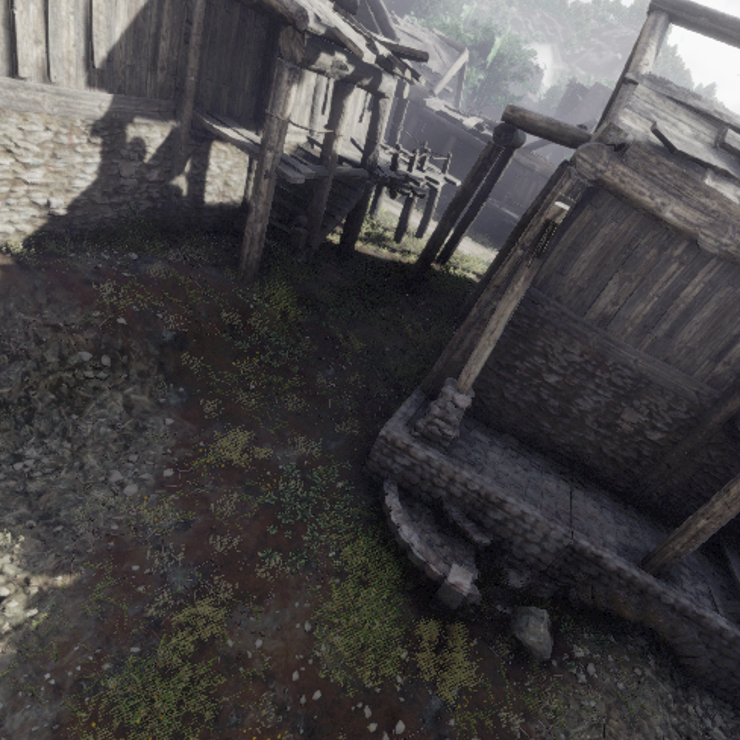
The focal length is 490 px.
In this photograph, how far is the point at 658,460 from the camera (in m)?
9.79

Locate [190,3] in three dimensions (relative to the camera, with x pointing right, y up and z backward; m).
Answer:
(-3.25, 6.68, -9.95)

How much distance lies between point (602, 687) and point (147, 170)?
1311 cm

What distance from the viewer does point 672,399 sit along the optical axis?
9314 millimetres

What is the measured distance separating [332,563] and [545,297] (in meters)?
6.39

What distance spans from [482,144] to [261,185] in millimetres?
20337

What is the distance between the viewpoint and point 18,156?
8526 mm

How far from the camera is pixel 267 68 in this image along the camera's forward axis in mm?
12268

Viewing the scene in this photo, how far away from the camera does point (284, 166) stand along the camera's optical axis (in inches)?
425

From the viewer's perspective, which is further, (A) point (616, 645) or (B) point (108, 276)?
(B) point (108, 276)

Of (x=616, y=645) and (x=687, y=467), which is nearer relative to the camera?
(x=616, y=645)

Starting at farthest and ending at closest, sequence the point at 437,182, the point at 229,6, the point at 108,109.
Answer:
the point at 437,182, the point at 229,6, the point at 108,109

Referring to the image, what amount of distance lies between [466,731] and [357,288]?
10.9 m

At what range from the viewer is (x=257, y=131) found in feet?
42.5

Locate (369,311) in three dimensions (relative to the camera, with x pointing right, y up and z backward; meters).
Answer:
(0.03, 1.57, -13.91)

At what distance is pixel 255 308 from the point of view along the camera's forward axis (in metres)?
11.3

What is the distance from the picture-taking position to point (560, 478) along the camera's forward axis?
33.0 feet

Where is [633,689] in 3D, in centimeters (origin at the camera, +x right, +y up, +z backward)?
(458, -557, -762)

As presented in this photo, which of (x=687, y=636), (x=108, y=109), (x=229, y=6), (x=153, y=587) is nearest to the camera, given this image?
(x=153, y=587)

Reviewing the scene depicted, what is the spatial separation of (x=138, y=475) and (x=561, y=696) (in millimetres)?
7856

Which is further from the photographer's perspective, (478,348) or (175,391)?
(175,391)

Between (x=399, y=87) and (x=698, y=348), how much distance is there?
1569 centimetres

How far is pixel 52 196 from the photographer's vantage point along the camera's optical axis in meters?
9.28
